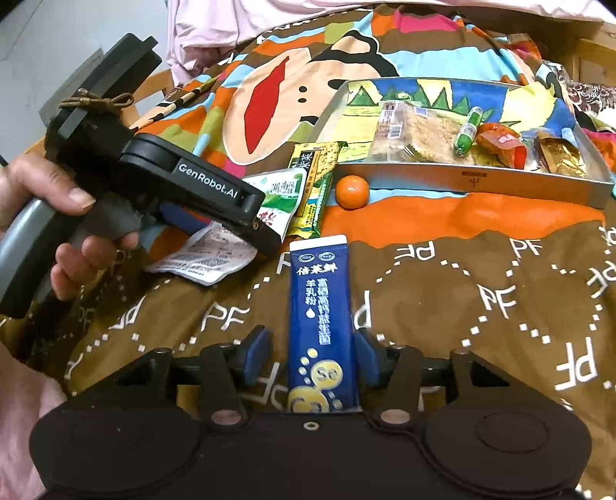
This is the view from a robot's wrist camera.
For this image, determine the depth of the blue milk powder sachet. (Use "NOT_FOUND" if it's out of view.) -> 14 centimetres
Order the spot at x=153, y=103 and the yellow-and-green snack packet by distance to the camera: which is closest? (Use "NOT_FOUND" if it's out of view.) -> the yellow-and-green snack packet
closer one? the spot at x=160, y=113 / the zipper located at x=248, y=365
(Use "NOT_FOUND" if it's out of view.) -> NOT_FOUND
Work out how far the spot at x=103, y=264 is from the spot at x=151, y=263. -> 8 centimetres
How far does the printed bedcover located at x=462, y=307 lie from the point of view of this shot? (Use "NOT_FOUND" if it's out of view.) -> 16 centimetres
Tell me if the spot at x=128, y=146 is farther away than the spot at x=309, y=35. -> no
